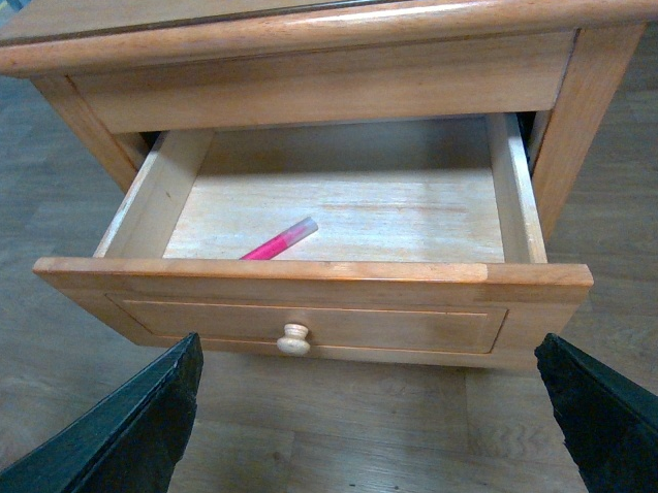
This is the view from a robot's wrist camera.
### Tell me the distance from the viewpoint to the drawer at (307, 271). In centimeters, please. No need to be exact. Reply in plain English.
The drawer at (307, 271) appears at a camera distance of 25 centimeters.

### What distance is pixel (221, 401) from the camera at in centimeters? No need to be exact. Reply in plain English.
The depth of pixel (221, 401) is 61 centimeters.

### between pixel (179, 275) and the pink marker at (279, 239) which is further from camera
Reply in plain English.
Given pixel (179, 275) and the pink marker at (279, 239), the farther one from the lens is the pink marker at (279, 239).

### Which is closer: pixel (627, 418), pixel (215, 334)? Reply in plain English.
The nearer to the camera, of pixel (627, 418) and pixel (215, 334), is pixel (627, 418).

### Do you think pixel (633, 350) or pixel (340, 310) is closer to the camera? Reply in plain English.
Pixel (633, 350) and pixel (340, 310) differ in depth, and the closer of them is pixel (340, 310).

### So is pixel (127, 220) further from the camera than 86 centimeters, would you say?
No

### Find the real distance, not the image one, between the drawer at (307, 271) and pixel (127, 220). In centimeters, please. No need to be exact. Reply in plain English.
Straight-line distance, the drawer at (307, 271) to pixel (127, 220): 20 centimeters.

